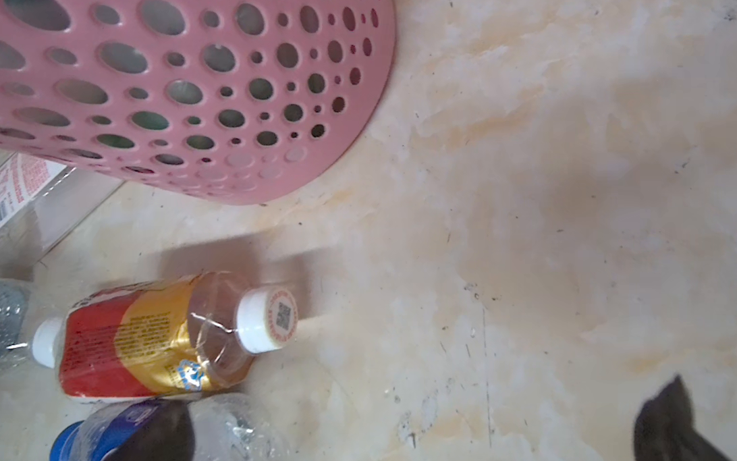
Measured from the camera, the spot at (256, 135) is 9.0 inches away.
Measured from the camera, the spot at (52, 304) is 15.0 inches away.
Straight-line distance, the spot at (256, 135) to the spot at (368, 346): 4.8 inches.
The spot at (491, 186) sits 9.8 inches from the camera.
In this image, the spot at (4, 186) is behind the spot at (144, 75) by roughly 7.8 inches.
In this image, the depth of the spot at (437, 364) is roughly 9.5 inches.
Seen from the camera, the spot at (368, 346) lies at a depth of 10.2 inches.
